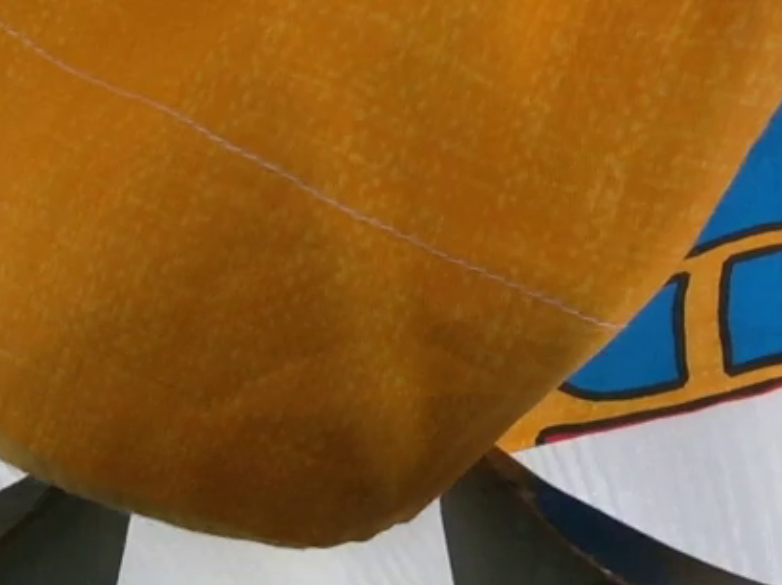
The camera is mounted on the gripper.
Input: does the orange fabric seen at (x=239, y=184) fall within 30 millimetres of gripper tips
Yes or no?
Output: no
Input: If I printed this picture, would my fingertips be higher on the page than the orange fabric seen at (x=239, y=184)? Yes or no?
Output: no
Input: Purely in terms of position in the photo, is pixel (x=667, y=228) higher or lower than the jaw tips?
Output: higher
